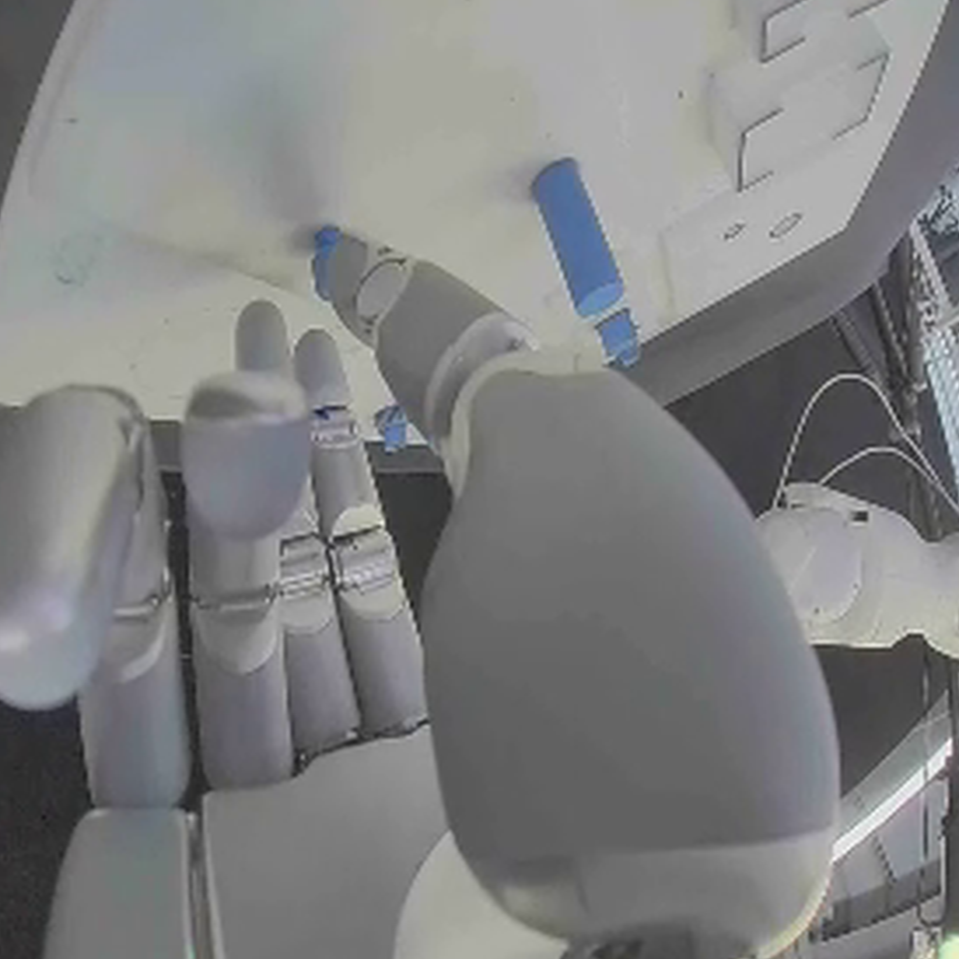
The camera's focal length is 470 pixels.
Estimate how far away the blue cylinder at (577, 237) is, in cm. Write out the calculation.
Actual size ≈ 4.3 cm
Opposite edges: (549, 164), (604, 308)
Size in the image = √((604 - 549)² + (308 - 164)²) = 154 px
Distance = focal length × actual size / size in the image = 470 × 4.3 / 154 = 13.1 cm
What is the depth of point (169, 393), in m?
0.200
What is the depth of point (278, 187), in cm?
12.3
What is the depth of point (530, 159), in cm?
14.6
